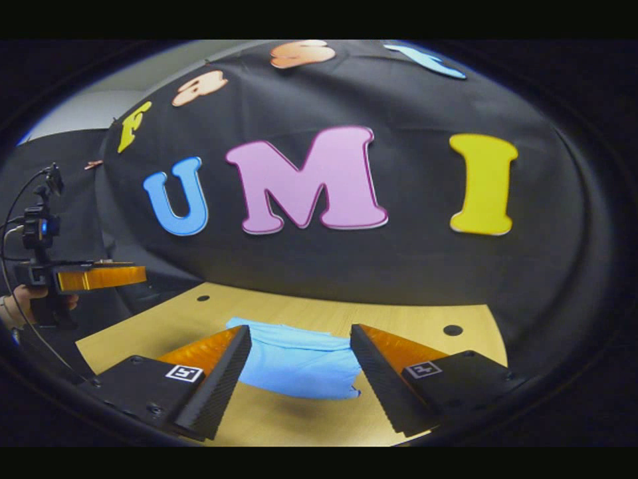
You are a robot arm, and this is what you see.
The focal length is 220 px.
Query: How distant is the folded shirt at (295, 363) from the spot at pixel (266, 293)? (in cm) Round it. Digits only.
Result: 37
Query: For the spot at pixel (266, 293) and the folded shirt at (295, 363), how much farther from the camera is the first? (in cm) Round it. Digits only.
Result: 33
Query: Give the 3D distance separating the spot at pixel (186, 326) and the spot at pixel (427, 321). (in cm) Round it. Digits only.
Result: 80
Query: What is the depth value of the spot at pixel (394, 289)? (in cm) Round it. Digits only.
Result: 59
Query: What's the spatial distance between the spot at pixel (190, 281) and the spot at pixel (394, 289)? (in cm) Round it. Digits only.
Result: 78
